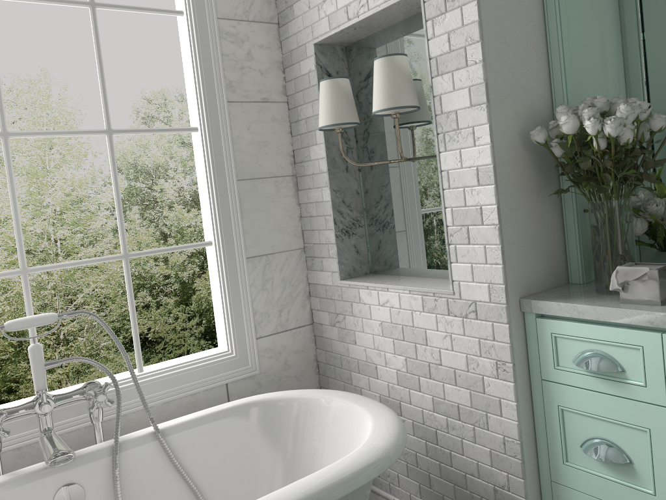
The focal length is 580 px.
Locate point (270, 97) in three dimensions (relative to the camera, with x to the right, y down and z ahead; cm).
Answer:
(-30, -62, 280)

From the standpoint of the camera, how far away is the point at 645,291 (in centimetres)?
168

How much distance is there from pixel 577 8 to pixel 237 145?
152 centimetres

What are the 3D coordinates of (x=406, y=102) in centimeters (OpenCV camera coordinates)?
(27, -45, 210)

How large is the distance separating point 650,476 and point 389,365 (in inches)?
41.3

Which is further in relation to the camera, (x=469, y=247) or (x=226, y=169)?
(x=226, y=169)

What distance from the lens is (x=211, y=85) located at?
262 centimetres

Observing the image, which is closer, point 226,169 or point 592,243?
point 592,243

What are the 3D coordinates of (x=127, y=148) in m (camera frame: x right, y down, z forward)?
(-2.65, -0.99, 7.41)

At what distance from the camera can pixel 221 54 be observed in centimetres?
265

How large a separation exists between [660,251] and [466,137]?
2.62 feet

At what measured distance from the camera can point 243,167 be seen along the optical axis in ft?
8.88

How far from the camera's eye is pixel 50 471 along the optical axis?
195 centimetres

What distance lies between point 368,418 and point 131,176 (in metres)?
6.15

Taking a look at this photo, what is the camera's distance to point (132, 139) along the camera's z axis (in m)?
7.44

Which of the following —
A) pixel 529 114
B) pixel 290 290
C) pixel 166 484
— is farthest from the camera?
pixel 290 290

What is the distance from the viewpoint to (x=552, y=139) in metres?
2.09

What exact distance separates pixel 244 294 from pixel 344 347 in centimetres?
53

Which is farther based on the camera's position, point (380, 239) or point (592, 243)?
point (380, 239)

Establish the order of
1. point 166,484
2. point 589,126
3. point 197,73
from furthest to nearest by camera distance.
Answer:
1. point 197,73
2. point 166,484
3. point 589,126

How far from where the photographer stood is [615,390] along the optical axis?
173 cm

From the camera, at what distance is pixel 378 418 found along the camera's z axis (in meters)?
2.03

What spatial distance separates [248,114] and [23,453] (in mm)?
1670
